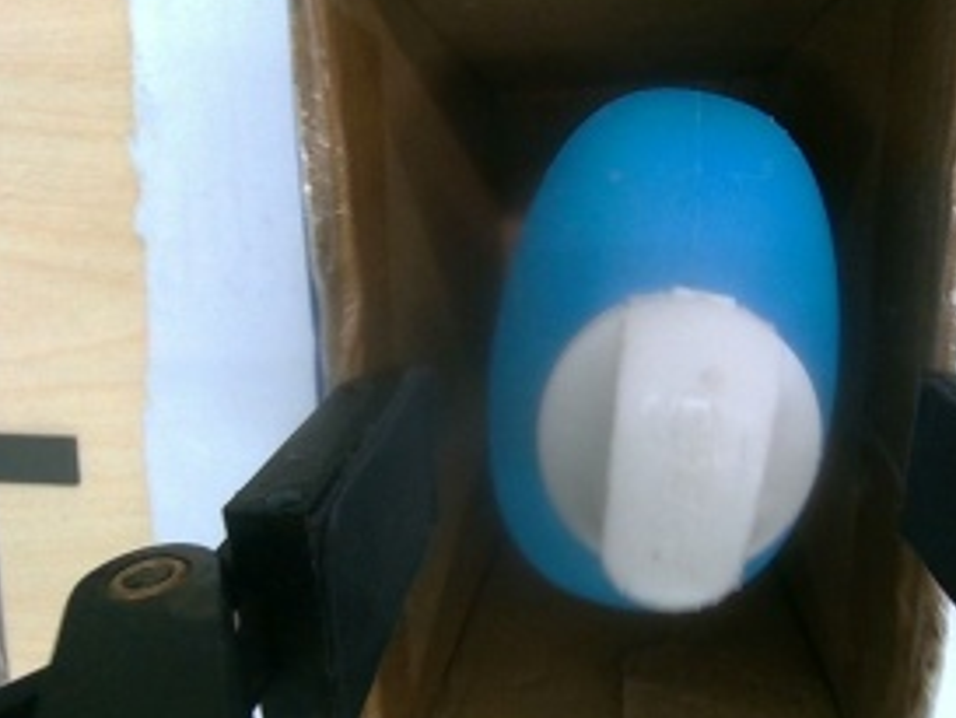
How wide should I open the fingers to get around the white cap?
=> About 1.2 inches across.
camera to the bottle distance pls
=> 3.3 inches or so.
